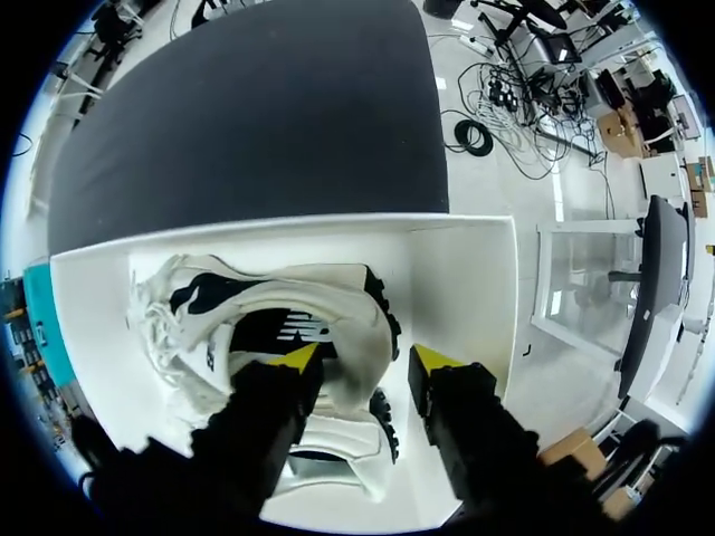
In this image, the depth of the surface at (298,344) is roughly 7.0 inches.
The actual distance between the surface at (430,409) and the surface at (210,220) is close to 9.5 inches.
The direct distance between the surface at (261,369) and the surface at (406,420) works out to 8.6 inches.
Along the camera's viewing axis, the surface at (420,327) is 7.6 inches out.
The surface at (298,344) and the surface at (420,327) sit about 4.0 inches from each other.
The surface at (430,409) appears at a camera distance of 2.8 inches.
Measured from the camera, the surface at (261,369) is 3.4 inches away.
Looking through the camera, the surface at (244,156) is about 7.8 inches away.
